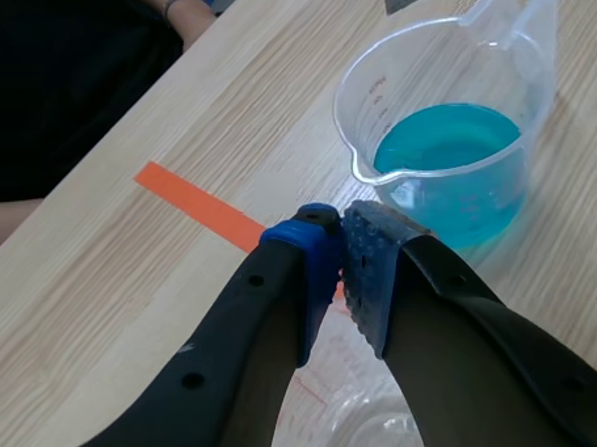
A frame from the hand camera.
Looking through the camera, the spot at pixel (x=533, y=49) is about 218 millimetres away.
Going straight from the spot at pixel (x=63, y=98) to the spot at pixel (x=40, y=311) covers 292 millimetres.
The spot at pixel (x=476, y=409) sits 79 millimetres from the camera.
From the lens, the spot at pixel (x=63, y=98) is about 552 millimetres away.
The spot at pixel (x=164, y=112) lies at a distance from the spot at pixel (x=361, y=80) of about 215 millimetres.
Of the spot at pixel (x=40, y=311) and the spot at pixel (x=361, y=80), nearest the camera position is the spot at pixel (x=361, y=80).
